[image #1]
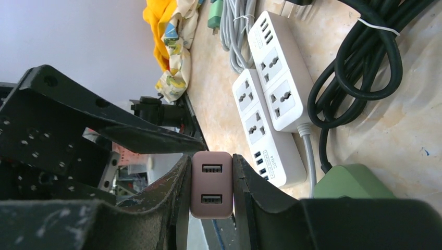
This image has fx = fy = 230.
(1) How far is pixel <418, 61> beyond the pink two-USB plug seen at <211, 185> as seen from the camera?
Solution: 3.4 cm
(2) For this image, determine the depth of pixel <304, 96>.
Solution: 23.2 cm
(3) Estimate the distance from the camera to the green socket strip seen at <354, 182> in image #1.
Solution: 17.6 cm
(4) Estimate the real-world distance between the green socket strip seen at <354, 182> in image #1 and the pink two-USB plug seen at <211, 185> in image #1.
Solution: 12.0 cm
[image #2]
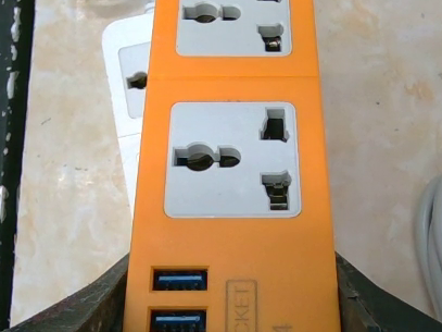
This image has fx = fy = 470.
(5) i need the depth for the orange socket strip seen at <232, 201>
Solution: 11.6 cm
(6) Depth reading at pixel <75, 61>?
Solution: 26.2 cm
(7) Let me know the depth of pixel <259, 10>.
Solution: 14.4 cm
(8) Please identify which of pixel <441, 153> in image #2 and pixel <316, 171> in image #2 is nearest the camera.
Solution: pixel <316, 171> in image #2
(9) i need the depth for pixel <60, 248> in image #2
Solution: 24.6 cm
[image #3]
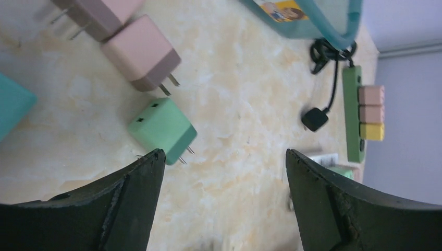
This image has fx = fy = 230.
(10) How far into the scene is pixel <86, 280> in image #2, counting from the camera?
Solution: 24.2 cm
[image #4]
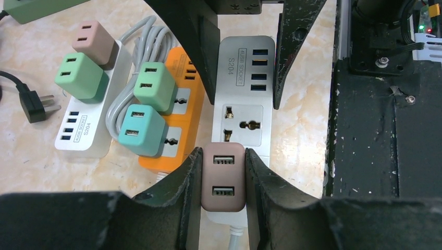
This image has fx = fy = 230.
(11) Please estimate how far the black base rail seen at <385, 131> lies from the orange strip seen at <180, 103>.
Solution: 22.9 cm
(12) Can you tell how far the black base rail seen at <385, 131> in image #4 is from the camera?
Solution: 24.4 cm
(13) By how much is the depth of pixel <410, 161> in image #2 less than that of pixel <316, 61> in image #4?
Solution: 6.0 cm
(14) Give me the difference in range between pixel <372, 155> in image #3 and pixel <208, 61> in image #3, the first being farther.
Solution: 52.5 cm
